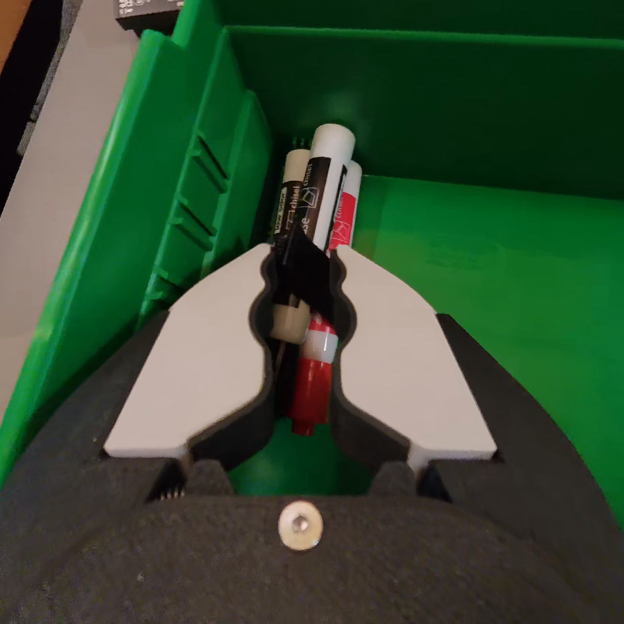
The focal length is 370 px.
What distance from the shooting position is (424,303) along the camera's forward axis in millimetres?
98

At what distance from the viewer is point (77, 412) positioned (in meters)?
0.071

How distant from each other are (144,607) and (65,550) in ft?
0.055

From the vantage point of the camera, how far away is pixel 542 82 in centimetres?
11.5

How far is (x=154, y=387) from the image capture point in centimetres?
7.6

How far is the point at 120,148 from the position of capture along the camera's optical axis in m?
0.085

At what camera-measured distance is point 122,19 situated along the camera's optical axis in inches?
7.64

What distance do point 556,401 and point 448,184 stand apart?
0.107 m

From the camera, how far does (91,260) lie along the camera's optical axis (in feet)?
0.271

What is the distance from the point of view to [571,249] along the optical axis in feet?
0.544

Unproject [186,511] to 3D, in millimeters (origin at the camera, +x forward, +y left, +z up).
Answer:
(54, 18, -27)

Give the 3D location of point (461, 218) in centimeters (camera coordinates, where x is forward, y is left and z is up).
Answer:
(17.3, -7.2, 4.6)

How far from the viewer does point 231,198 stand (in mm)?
138

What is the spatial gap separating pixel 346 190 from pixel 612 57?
0.096 metres

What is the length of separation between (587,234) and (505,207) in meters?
0.037

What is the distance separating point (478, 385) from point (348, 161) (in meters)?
0.114

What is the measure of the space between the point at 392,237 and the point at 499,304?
0.185ft

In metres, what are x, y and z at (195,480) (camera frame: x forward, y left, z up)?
(0.061, 0.018, -0.026)
